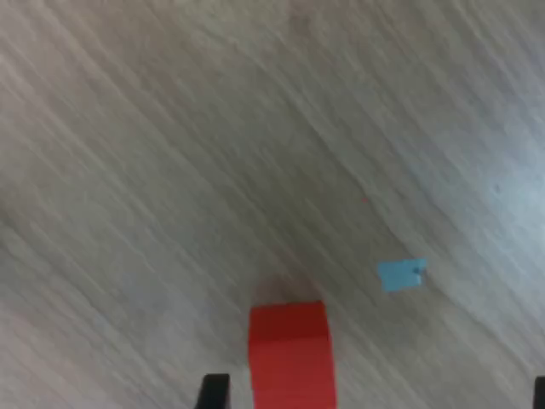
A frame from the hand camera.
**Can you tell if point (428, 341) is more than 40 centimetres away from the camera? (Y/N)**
N

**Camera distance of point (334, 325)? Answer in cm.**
About 18.1 centimetres.

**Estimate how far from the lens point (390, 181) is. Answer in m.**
Roughly 0.168 metres from the viewpoint.

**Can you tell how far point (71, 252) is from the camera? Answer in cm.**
Estimated at 17.5 centimetres.

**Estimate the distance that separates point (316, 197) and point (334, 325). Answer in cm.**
Around 4.6 centimetres.

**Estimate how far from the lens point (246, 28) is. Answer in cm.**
Point (246, 28) sits about 15.7 centimetres away.

